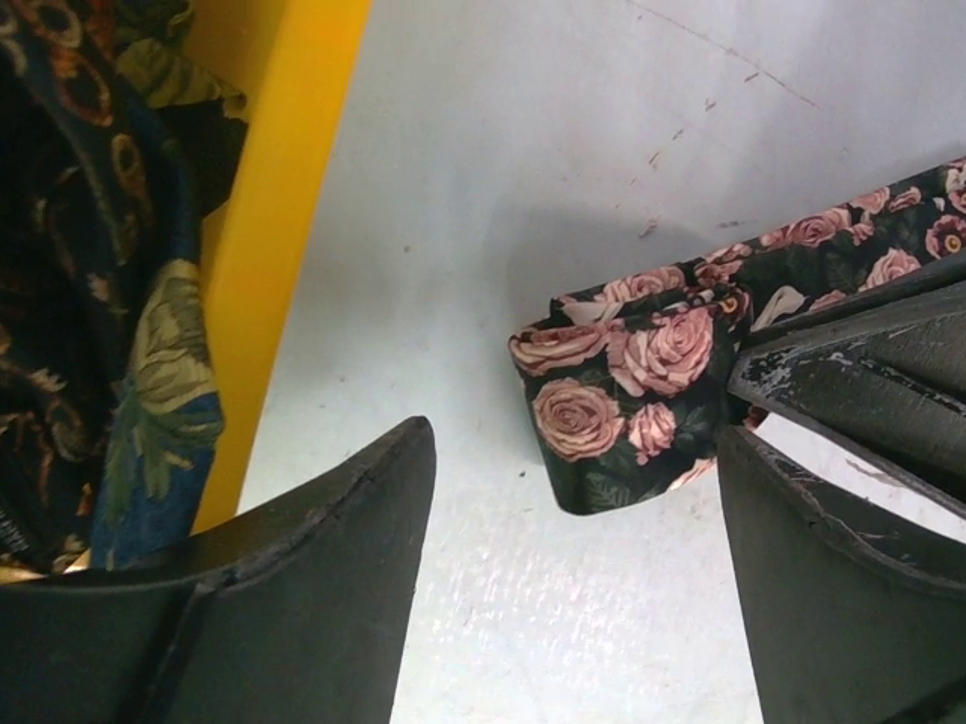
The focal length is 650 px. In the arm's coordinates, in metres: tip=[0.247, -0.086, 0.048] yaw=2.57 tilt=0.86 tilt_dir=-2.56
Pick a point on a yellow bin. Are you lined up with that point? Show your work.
Yellow bin: pixel (276, 46)
Spot straight below the gripper: (545, 428)
Error right in the image: about -0.058 m
Error up in the image: about 0.071 m
Image right, in the arm's axes = (cos(yaw), sin(yaw)) = (cos(2.57), sin(2.57)) = (-0.841, 0.541)
Image up, in the arm's axes = (-sin(yaw), cos(yaw)) = (-0.541, -0.841)
Move = error right * image right + error up * image up = -0.058 * (-0.841, 0.541) + 0.071 * (-0.541, -0.841) = (0.010, -0.091) m
New position = tip + move = (0.247, -0.086) + (0.010, -0.091) = (0.257, -0.177) m
Length of the move = sqrt(0.010^2 + (-0.091)^2) = 0.092 m
Lined up (within 0.02 m)? 0.092 >= 0.02, so no
